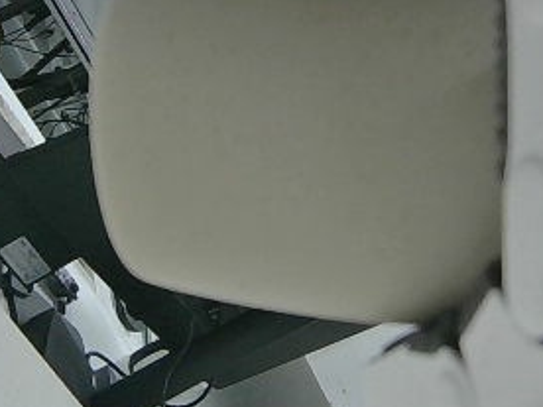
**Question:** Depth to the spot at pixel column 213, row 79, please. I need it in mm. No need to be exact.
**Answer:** 108 mm.

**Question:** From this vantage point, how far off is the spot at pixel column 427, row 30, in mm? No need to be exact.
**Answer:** 101 mm.

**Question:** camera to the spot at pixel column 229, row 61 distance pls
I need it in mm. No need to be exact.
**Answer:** 108 mm.

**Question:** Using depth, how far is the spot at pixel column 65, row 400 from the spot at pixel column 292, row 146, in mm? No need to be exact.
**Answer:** 642 mm.

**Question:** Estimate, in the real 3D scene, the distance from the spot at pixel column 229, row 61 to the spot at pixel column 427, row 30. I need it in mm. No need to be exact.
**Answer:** 24 mm.

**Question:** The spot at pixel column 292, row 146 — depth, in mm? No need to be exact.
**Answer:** 106 mm.

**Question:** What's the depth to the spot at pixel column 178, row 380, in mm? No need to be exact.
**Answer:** 906 mm.

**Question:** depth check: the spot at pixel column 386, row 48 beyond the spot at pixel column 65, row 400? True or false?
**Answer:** False.

